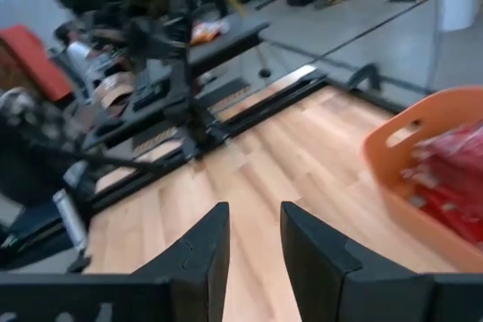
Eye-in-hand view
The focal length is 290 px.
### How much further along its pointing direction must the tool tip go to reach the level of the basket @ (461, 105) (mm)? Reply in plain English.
The basket @ (461, 105) lies ahead of the gripper tips, along the gripper axis, by 300 mm.

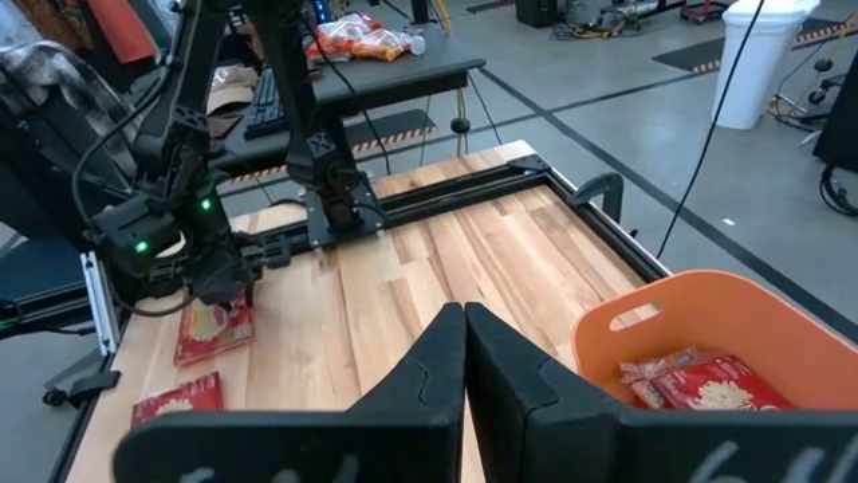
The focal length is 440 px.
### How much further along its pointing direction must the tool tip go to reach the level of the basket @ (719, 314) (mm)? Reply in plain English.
The basket @ (719, 314) lies ahead of the gripper tips, along the gripper axis, by 269 mm.

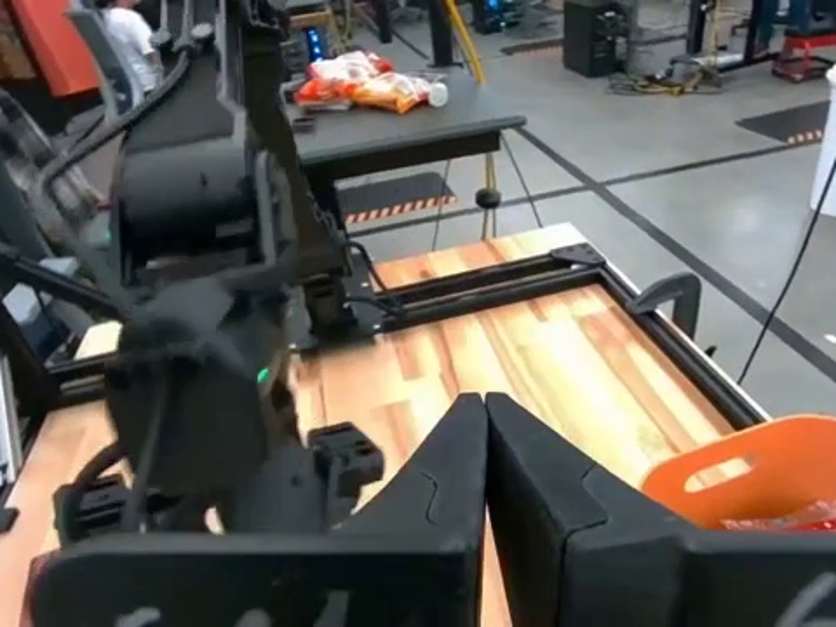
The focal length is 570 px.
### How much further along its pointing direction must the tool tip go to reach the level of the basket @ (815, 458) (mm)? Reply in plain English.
The basket @ (815, 458) lies ahead of the gripper tips, along the gripper axis, by 243 mm.

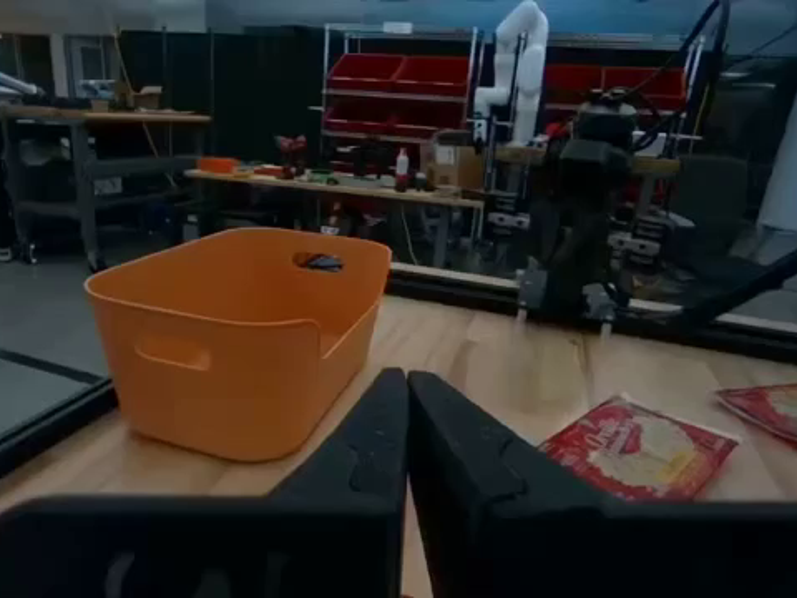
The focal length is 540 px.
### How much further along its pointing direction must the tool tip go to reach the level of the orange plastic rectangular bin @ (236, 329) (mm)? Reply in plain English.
The orange plastic rectangular bin @ (236, 329) lies ahead of the gripper tips, along the gripper axis, by 215 mm.

